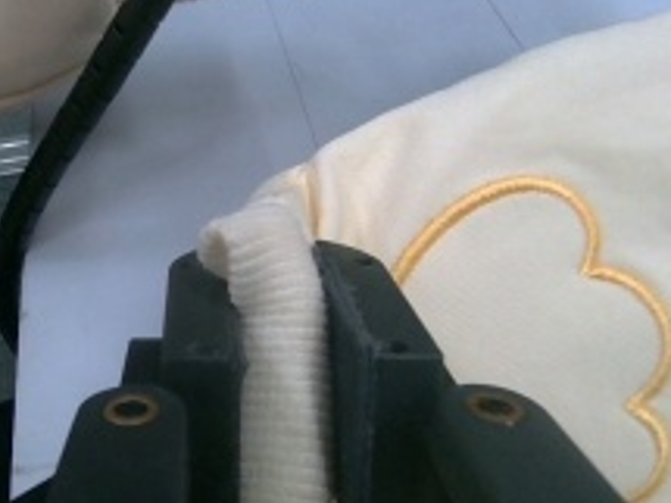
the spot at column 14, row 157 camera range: 107 cm
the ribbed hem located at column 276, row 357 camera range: 8 cm
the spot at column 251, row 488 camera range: 8 cm
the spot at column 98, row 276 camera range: 21 cm
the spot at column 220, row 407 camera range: 8 cm
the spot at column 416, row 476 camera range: 8 cm
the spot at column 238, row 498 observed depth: 8 cm
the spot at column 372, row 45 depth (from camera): 29 cm
